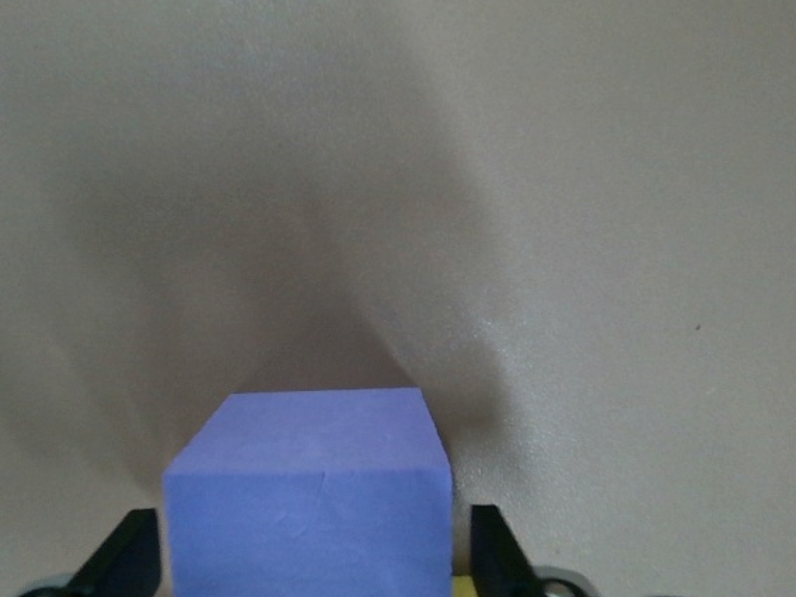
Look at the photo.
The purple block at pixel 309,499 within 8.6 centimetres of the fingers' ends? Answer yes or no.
Yes.

